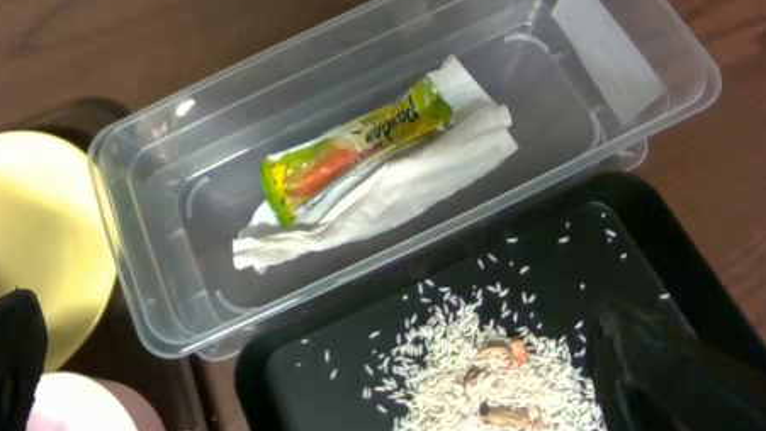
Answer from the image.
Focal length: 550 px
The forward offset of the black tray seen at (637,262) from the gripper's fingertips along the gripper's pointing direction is 20.9 centimetres.
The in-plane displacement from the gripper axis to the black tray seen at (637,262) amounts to 20.4 centimetres to the right and 14.0 centimetres down.
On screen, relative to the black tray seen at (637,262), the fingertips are lower.
